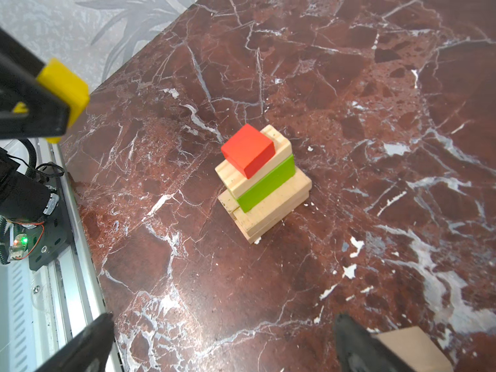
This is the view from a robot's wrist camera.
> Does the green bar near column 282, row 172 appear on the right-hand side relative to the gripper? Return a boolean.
true
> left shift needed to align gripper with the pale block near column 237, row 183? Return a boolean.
false
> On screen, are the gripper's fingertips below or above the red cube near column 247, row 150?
The gripper's fingertips appear below the red cube near column 247, row 150 in the image.
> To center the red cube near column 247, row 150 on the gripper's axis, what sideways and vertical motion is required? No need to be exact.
Go 2 cm right and 4 cm up.
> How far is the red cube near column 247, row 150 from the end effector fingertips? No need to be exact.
11 cm, roughly.
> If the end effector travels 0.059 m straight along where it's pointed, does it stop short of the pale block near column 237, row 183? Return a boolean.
true
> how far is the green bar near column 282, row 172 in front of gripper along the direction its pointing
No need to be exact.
About 12 cm along the axis.
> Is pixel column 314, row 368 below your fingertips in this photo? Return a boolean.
True.
